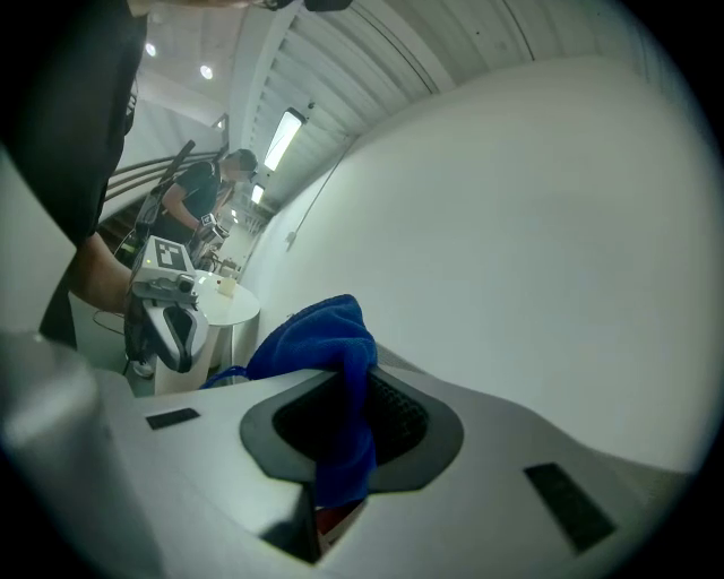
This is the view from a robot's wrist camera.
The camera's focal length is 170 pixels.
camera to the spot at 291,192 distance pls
2899 mm
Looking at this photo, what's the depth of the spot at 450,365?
231 mm
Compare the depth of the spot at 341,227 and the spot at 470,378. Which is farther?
the spot at 341,227
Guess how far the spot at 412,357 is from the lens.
281 mm
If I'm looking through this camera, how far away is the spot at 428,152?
491 mm
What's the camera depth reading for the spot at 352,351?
100 mm
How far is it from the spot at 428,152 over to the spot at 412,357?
652 mm
